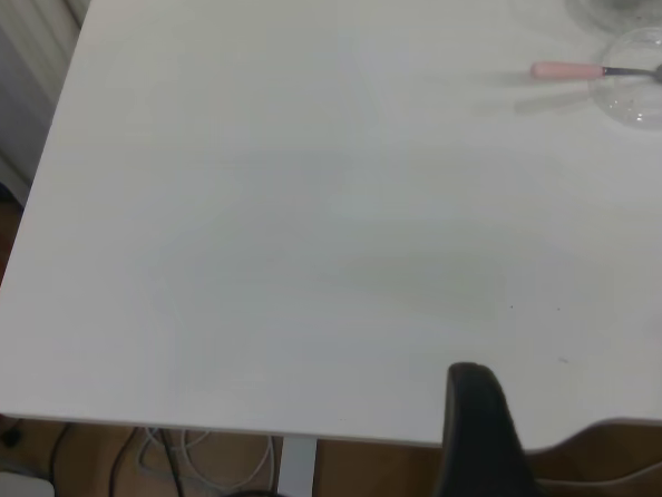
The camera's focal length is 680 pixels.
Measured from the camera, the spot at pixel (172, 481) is 1.431 meters away.
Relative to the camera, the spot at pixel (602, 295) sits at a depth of 0.478 meters.
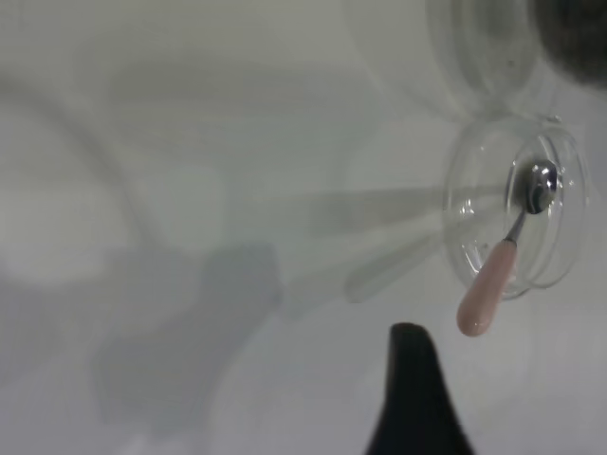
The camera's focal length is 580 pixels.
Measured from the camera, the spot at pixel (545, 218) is 0.305 meters away.
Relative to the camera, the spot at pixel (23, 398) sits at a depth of 0.151 meters.
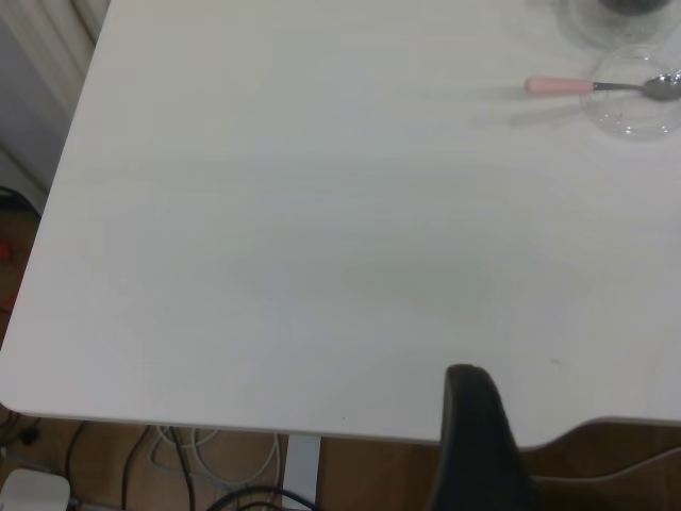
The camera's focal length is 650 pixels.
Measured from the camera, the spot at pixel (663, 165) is 0.521 meters away.
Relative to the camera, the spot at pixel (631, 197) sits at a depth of 0.513 meters.
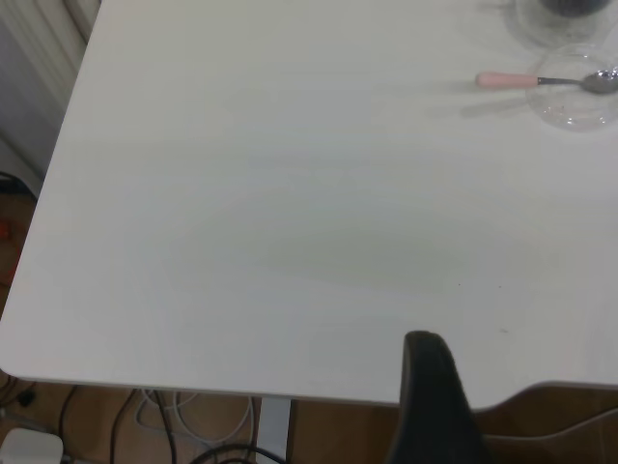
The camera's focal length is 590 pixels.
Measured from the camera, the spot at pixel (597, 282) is 0.477 meters away.
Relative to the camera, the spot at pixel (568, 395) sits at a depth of 1.366 meters.
